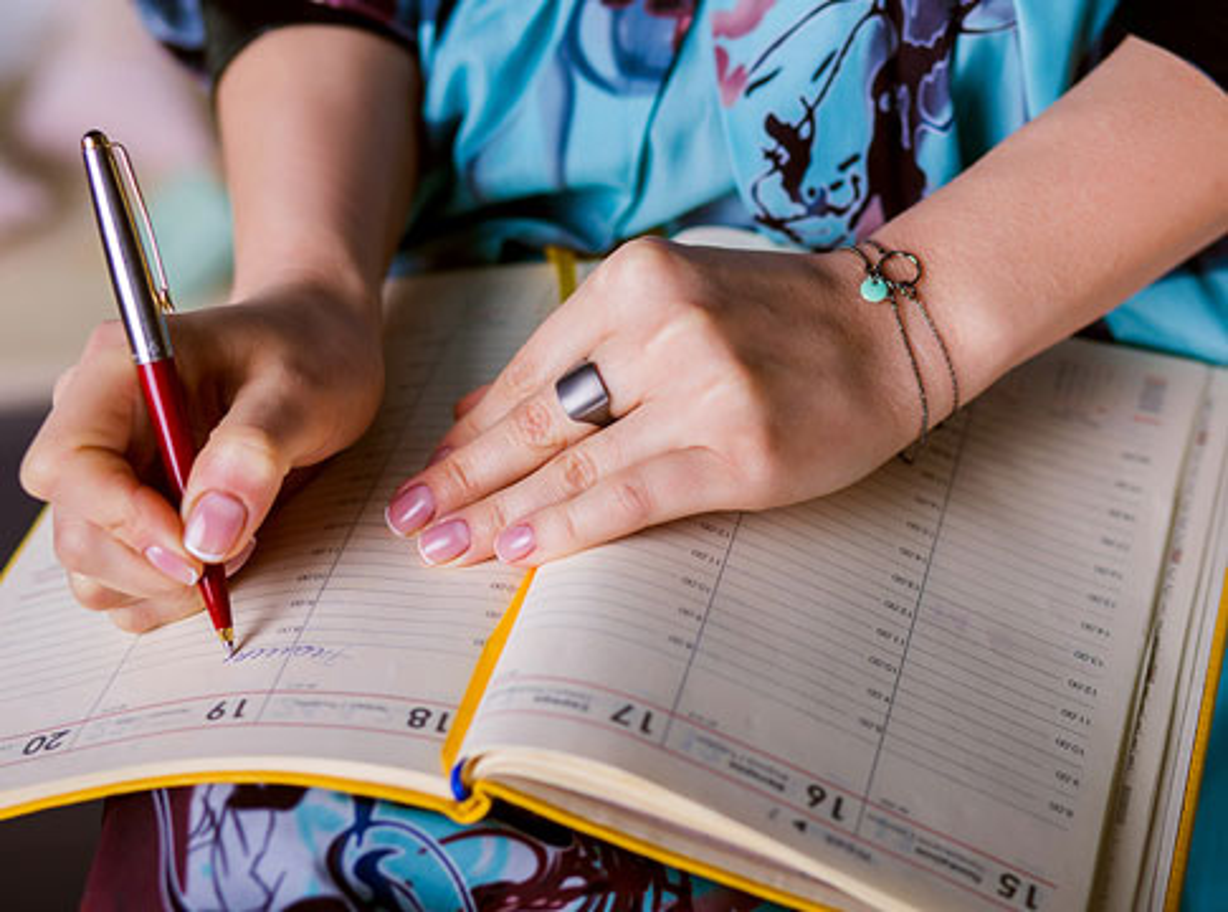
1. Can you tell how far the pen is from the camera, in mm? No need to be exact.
367
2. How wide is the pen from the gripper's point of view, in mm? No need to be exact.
8
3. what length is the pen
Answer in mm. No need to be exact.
120
